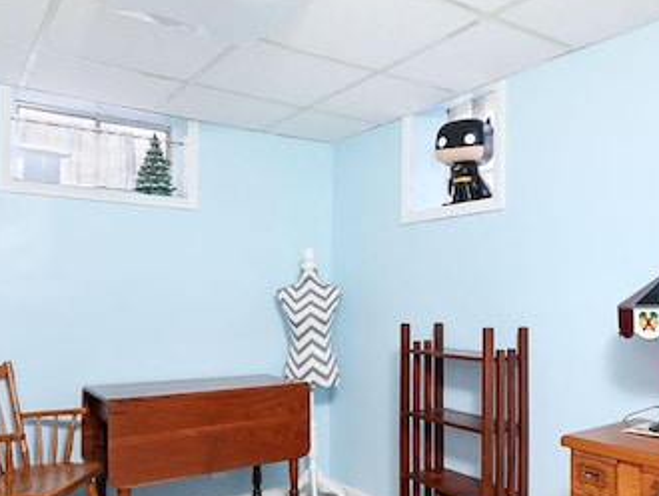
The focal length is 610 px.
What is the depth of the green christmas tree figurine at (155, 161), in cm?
321.7
